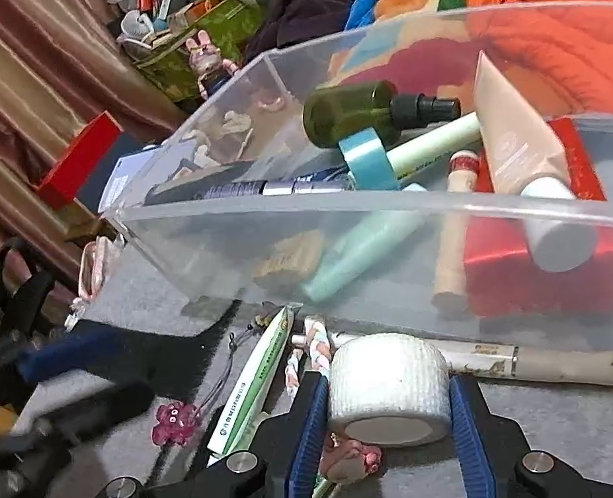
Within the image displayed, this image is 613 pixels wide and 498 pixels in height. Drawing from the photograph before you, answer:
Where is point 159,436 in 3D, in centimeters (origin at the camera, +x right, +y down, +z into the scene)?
(-7.6, 8.8, 17.5)

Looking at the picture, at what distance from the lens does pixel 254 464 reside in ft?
0.249

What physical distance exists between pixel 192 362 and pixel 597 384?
183mm

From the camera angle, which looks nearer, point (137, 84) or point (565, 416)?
point (565, 416)

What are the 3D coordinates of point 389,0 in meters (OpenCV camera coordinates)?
(0.126, -0.451, 0.630)

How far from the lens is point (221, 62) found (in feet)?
3.604

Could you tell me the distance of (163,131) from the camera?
180.2cm

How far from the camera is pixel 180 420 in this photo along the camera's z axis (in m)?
0.175

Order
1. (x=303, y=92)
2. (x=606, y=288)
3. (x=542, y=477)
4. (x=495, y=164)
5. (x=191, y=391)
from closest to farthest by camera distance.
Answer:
(x=542, y=477)
(x=606, y=288)
(x=495, y=164)
(x=191, y=391)
(x=303, y=92)

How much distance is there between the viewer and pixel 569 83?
0.176 metres

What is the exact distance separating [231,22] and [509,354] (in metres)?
1.765

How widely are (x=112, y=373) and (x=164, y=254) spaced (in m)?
0.095

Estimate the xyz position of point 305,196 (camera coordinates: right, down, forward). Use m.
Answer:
(0.000, -0.015, 0.117)

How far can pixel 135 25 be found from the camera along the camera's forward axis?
1660 mm

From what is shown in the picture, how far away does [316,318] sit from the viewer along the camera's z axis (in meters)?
0.174

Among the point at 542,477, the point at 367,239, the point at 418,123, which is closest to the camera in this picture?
the point at 542,477

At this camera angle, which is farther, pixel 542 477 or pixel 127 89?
pixel 127 89

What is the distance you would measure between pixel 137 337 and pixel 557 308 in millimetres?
231

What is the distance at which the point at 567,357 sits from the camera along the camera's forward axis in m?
0.107

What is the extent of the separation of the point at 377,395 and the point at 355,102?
0.181 m

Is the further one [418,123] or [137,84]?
[137,84]

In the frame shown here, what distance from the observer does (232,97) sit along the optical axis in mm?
249
